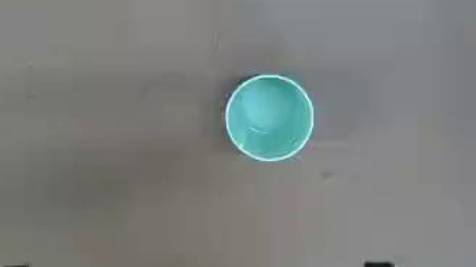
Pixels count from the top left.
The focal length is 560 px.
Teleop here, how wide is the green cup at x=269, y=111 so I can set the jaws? It's about 8.2cm across.
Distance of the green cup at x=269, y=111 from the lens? Looks like 56.1cm.
